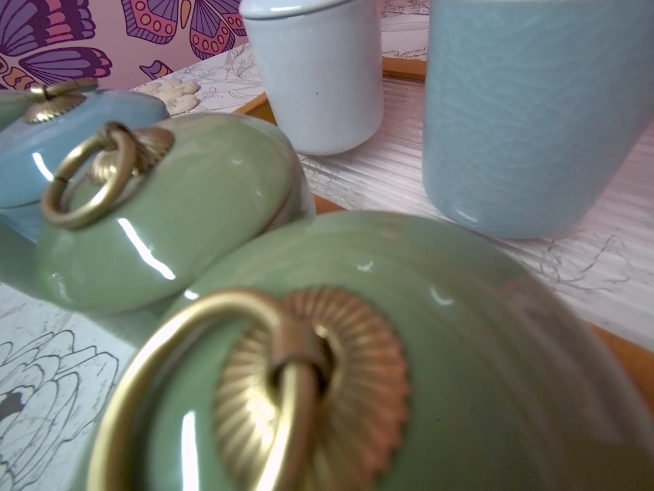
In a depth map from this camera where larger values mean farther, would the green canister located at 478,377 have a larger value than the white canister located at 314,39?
No.
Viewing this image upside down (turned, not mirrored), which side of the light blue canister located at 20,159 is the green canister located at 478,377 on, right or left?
Left.
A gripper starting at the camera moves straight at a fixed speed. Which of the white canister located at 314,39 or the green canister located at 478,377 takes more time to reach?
The white canister.
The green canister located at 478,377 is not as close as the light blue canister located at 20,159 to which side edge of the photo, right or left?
Left.
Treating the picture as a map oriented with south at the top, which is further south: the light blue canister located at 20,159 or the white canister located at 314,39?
The white canister.
